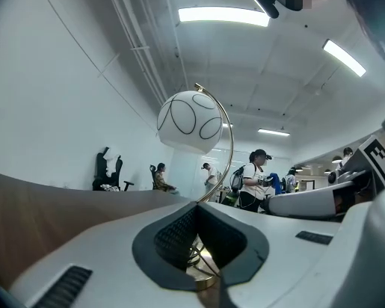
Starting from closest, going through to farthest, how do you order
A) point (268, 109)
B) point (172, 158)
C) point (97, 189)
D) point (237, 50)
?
point (97, 189), point (237, 50), point (268, 109), point (172, 158)

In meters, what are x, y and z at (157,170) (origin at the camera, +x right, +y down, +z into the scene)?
(-0.888, 0.441, 2.866)

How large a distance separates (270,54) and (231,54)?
2.967 ft

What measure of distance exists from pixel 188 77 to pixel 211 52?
1.024 meters

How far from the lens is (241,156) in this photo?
4.356 meters

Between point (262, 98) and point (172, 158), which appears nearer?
point (262, 98)

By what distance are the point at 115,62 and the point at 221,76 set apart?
2526mm

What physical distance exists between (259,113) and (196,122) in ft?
14.808

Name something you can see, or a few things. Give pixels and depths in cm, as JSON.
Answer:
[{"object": "shade", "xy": [190, 121], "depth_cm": 16.1}]

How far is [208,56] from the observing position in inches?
84.70

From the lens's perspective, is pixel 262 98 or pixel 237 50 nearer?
pixel 237 50

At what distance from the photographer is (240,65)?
2.184 m

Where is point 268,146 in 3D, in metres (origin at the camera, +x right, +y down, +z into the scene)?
(3.229, -0.257, 4.239)

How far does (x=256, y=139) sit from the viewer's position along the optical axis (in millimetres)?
4395

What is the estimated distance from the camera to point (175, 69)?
8.832 ft

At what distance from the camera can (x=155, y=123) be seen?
336.7 centimetres

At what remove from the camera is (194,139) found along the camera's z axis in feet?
0.557

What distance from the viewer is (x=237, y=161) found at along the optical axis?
14.205 feet
